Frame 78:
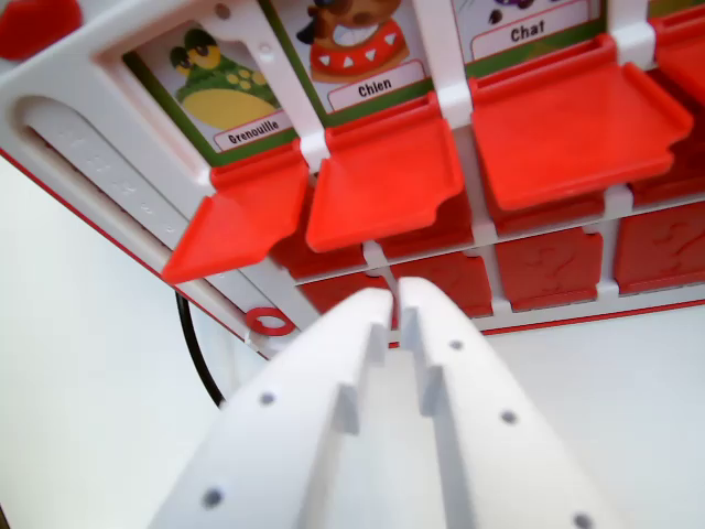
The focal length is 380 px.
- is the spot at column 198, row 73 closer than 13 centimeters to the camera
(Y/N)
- Y
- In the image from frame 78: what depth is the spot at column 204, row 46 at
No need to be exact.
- Approx. 8 centimeters
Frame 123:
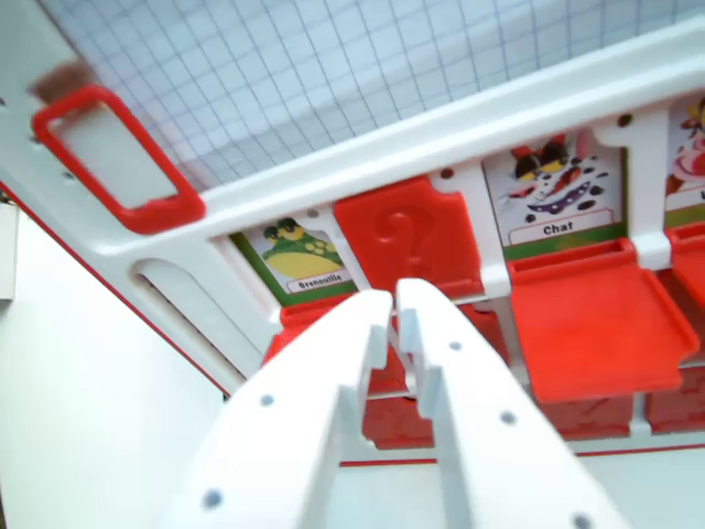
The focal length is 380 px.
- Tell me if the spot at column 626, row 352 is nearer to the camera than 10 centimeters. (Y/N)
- Y
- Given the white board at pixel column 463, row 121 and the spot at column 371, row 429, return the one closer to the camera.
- The white board at pixel column 463, row 121
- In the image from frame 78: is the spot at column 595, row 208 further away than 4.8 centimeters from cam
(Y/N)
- Y
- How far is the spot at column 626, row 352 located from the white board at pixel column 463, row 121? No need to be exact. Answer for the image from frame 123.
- Approx. 5 centimeters
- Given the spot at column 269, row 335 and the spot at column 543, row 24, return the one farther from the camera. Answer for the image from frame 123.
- The spot at column 269, row 335
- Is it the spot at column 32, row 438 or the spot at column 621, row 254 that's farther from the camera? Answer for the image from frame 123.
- The spot at column 32, row 438
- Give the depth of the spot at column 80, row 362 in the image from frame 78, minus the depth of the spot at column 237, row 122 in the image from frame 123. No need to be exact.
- 14 centimeters
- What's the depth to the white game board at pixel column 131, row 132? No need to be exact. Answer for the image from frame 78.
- Approx. 8 centimeters
